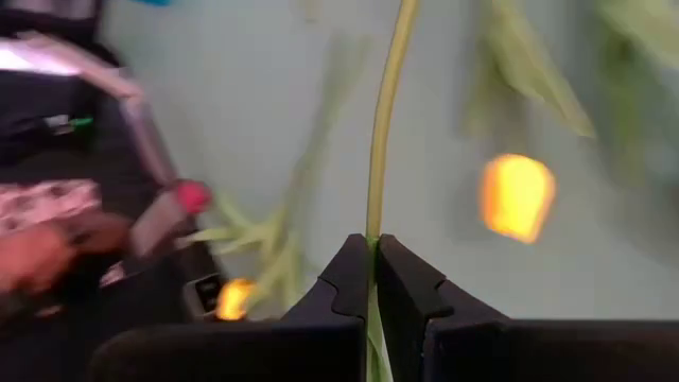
What's the as-the-crow-flies distance from the spot at (199, 279) to the green stem @ (370, 239)? No need to be exact. Tell me briefly. Close to 36 cm.
What's the as-the-crow-flies distance from the spot at (519, 195) to the spot at (292, 215)? No need to be exact. Tell me briefly. Close to 21 cm.
What's the as-the-crow-flies distance from the spot at (307, 121) to the spot at (204, 30)? No need to be exact. Tell me briefly. Close to 19 cm.
What's the as-the-crow-flies distance from the spot at (131, 79) to the spot at (122, 161)? No need to be exact. Tell me briefly. Close to 194 cm.
The spot at (199, 279) — depth? No need to be exact. Answer in a sentence. It's 41 cm away.
Give me the depth of the green stem @ (370, 239). No need to be exact. Tell me briefly. Depth: 10 cm.
camera to the spot at (307, 121) distance pls
No need to be exact. Tell me briefly. 31 cm from the camera.
please estimate depth for the spot at (204, 30)
No need to be exact. Answer in a sentence. I'd say 38 cm.
